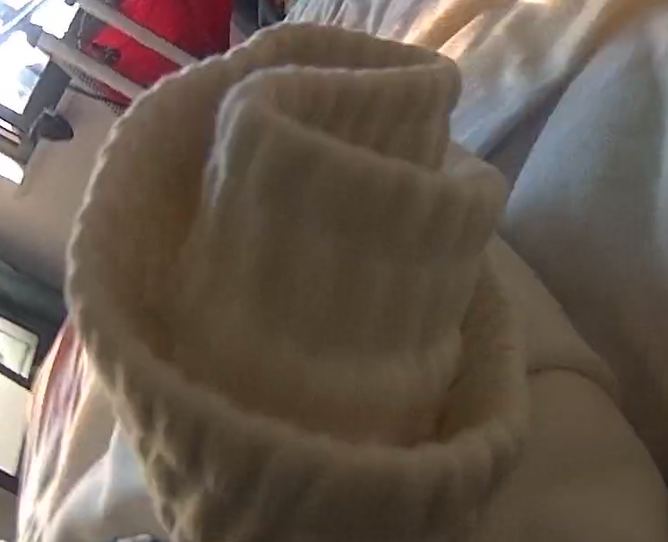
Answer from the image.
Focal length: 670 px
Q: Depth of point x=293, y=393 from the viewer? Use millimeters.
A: That's 74 millimeters.
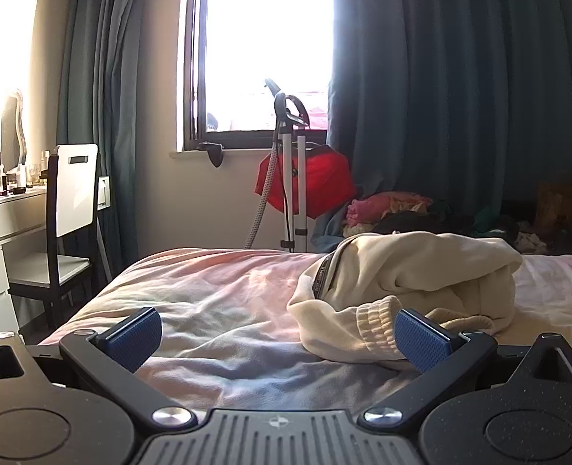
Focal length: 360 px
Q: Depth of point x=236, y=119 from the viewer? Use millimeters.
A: That's 1885 millimeters.
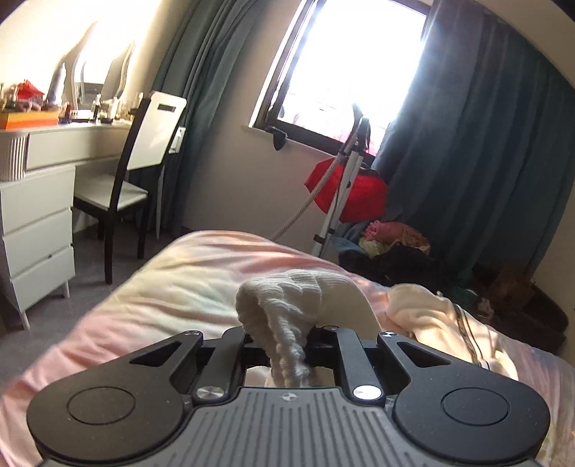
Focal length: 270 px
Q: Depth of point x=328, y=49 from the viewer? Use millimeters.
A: That's 1360 millimeters.
